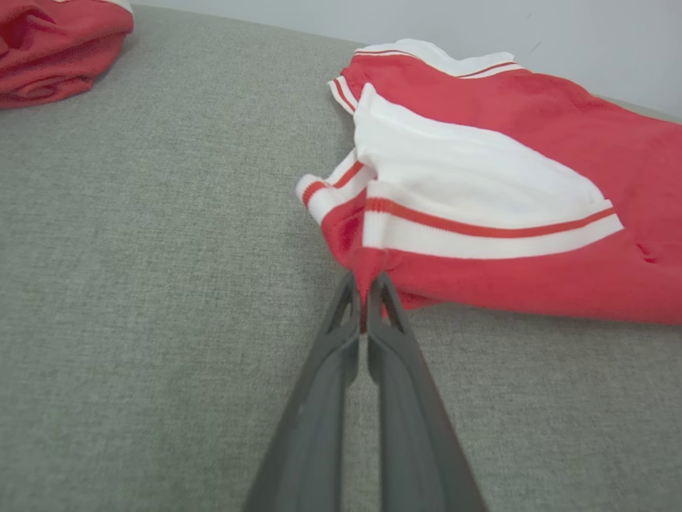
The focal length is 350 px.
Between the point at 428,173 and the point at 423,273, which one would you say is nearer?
the point at 423,273

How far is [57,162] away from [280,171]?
0.099 m

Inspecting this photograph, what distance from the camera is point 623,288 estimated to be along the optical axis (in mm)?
143

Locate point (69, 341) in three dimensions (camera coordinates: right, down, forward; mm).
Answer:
(-90, 28, 117)

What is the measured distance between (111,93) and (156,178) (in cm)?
8.0

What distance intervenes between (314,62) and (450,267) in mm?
210

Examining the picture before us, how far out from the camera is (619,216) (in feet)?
0.603

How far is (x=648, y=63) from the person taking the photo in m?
0.508

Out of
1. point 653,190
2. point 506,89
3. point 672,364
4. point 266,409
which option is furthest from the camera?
point 506,89

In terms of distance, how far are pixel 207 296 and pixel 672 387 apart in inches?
7.67

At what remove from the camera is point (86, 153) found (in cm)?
16.4

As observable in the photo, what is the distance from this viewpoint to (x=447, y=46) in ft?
1.586

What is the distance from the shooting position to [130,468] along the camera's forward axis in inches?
4.03

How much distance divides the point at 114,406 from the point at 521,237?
16.6 centimetres

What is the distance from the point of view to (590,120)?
0.260 metres

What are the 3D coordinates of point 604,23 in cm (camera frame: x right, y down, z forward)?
(38.4, -34.1, 46.5)

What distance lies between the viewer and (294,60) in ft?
0.843

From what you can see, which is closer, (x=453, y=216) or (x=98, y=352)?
(x=98, y=352)

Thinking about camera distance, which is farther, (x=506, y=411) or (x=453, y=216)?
(x=453, y=216)

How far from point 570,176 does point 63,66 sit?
0.277 meters

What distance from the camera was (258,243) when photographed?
0.147 meters

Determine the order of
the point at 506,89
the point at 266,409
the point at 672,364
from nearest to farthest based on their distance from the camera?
the point at 266,409 < the point at 672,364 < the point at 506,89

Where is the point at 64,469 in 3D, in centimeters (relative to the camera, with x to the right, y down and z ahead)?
(-7.9, 6.1, 10.0)
